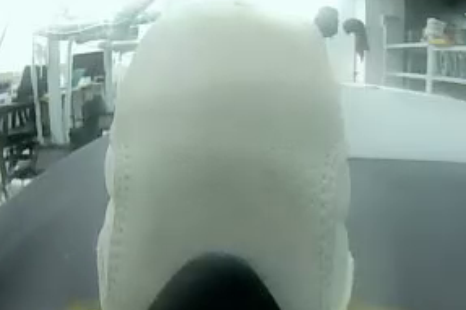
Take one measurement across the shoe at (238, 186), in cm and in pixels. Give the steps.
Actual size ≈ 5.9 cm
Opposite edges: (106, 178), (350, 194)
Size in the image = √((350 − 106)² + (194 − 178)²) = 245 px
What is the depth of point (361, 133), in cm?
43.2
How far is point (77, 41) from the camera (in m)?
1.79
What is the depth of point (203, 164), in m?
0.07
